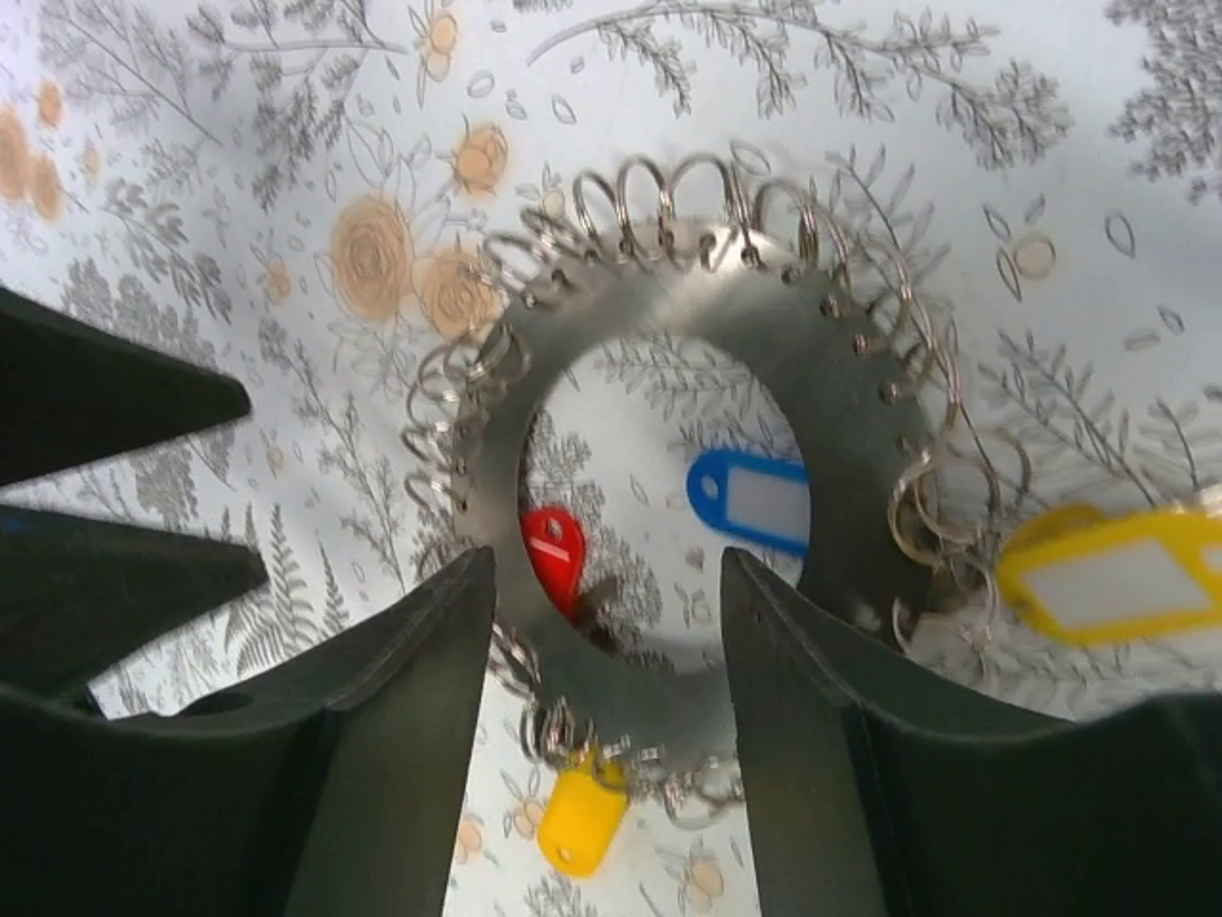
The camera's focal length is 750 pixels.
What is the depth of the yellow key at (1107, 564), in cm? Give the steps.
Actual size ≈ 2.6 cm
Edges: (1107, 516), (1109, 644)
Size in pixels = √((1109 - 1107)² + (644 - 516)²) = 128 px
Distance from the camera = focal length × actual size / size in pixels = 750 × 2.6 / 128 = 15.2 cm
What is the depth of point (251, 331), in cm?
28.6
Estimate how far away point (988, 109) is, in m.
0.144
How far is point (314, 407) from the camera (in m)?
0.272
